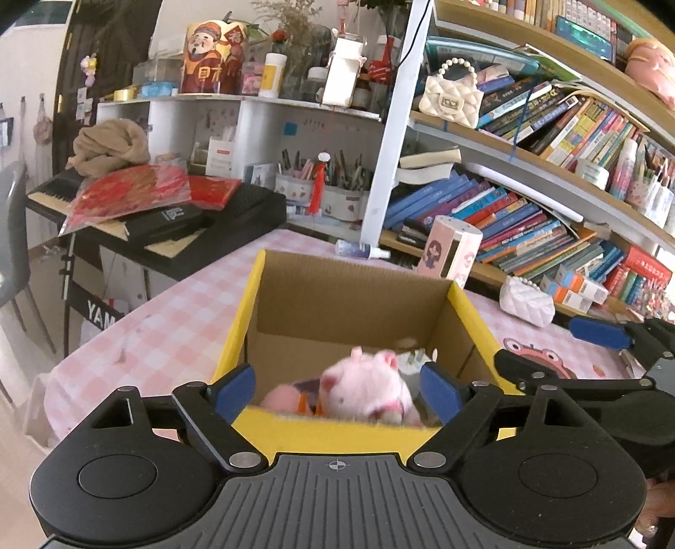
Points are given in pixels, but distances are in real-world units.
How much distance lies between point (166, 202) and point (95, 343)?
40.4cm

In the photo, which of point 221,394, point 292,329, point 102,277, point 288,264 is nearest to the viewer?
point 221,394

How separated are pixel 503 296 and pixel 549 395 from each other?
568 mm

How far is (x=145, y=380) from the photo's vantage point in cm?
28.1

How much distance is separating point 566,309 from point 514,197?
11.49 inches

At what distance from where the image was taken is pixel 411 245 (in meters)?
0.69

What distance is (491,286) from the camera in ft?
2.17

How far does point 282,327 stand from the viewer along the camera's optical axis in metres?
0.39

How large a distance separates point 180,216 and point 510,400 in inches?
23.67

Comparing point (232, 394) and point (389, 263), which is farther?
point (389, 263)

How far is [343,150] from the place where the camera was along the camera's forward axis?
0.88m

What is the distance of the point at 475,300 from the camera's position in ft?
2.01

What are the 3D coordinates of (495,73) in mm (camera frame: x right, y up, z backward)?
(331, 462, -490)

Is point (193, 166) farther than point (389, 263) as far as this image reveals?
Yes

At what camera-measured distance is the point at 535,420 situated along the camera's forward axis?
0.07 metres

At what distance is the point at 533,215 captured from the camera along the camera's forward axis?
616mm

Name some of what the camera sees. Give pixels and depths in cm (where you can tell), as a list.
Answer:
- box [262, 292]
- small white purse [527, 302]: 55.2 cm
- checked cloth [169, 321]: 36.9 cm
- small bottle [363, 248]: 64.9 cm

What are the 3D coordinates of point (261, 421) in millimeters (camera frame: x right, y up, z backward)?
(-45, -74, -166)
